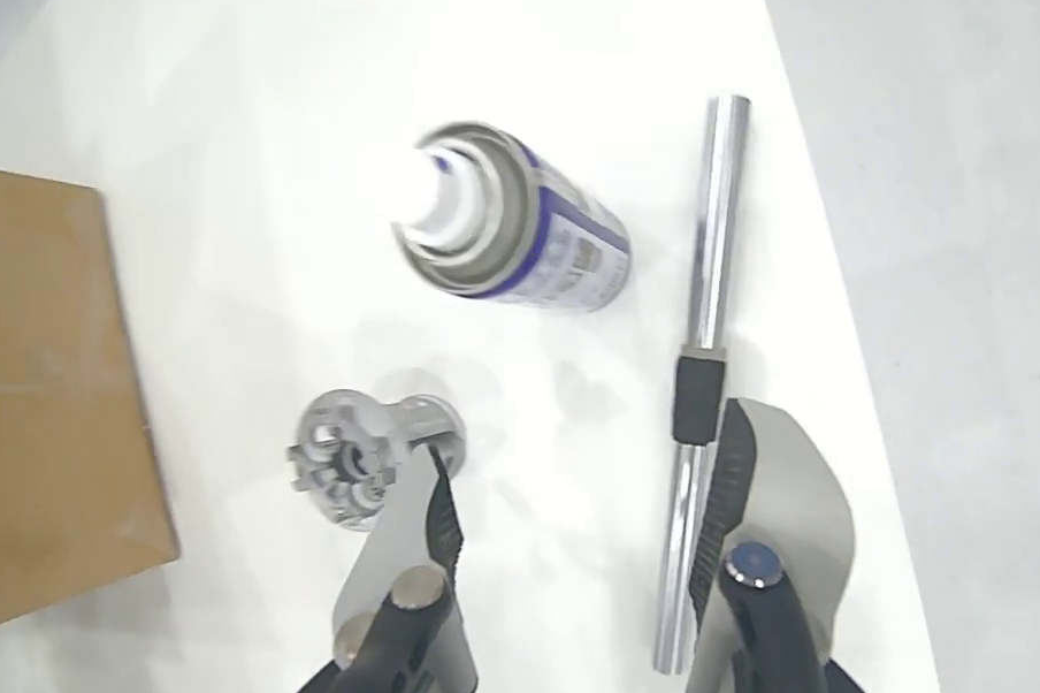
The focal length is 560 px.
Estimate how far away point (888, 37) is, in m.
0.710
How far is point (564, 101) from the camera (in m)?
0.217
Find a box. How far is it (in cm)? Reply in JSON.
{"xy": [18, 476], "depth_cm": 25.9}
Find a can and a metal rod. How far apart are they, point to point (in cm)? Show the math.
Can: pixel (550, 248), depth: about 14.7 cm
Metal rod: pixel (724, 146), depth: about 19.0 cm
Offset in the image plane: about 7.7 cm
Depth offset = 19.0 - 14.7 = 4.3 cm
Total distance = sqrt(offset in the image plane^2 + depth offset^2) = sqrt(7.7^2 + 4.3^2) = 8.8 cm
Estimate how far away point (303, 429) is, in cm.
22.3
